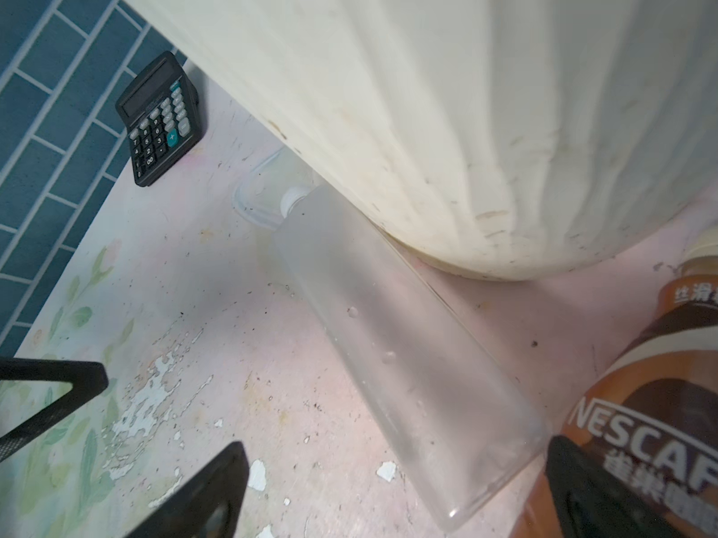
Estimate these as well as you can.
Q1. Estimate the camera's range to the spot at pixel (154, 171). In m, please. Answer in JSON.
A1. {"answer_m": 0.44}

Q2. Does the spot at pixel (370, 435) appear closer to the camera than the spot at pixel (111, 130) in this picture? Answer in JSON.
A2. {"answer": true}

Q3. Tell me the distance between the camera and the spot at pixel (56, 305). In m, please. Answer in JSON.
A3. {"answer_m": 0.48}

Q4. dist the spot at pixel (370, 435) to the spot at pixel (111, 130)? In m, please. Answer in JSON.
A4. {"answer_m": 0.62}

